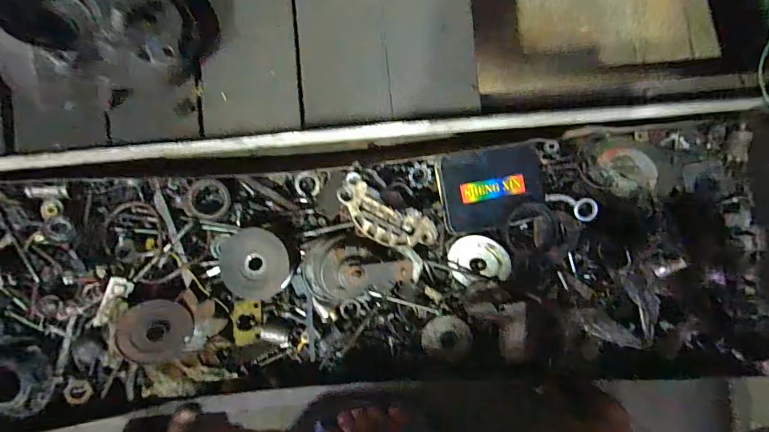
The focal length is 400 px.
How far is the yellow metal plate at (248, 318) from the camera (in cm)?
47.8
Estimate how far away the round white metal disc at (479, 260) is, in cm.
47.4
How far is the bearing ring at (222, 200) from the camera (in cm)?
47.0
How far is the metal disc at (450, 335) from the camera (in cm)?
49.0
